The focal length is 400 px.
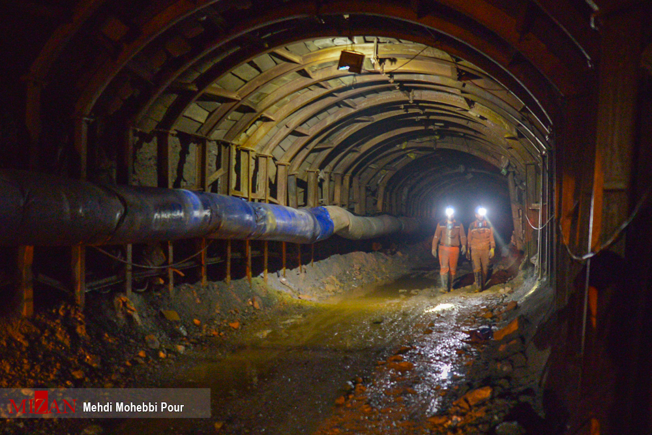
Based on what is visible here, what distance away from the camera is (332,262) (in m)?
12.1

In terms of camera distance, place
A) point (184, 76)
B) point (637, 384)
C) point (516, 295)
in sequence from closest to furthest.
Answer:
point (637, 384) → point (184, 76) → point (516, 295)

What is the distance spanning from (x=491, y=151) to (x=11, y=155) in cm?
1251

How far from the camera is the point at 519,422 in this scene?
126 inches

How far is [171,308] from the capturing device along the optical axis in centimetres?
636

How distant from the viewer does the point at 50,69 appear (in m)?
4.89

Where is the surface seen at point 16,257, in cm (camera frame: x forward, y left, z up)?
(460, 354, -45)

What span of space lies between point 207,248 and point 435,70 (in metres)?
5.16

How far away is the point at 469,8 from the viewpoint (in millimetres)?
3984

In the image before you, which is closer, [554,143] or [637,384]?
[637,384]

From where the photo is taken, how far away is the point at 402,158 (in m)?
15.2

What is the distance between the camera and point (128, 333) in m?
5.33

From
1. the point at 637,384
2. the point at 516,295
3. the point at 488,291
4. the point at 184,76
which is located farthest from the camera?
the point at 488,291

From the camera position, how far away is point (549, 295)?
549 centimetres

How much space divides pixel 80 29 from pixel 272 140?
4881 millimetres

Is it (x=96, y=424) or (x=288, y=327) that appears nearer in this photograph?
(x=96, y=424)

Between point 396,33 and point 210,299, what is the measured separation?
5223 millimetres

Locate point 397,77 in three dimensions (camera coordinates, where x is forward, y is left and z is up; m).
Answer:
(7.60, -1.35, 2.64)

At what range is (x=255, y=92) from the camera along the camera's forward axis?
7.31 meters

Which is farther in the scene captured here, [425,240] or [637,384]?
[425,240]

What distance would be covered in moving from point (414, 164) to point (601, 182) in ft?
48.4

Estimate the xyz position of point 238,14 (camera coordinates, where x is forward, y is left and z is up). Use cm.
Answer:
(535, 117, 270)

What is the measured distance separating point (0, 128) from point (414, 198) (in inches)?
752
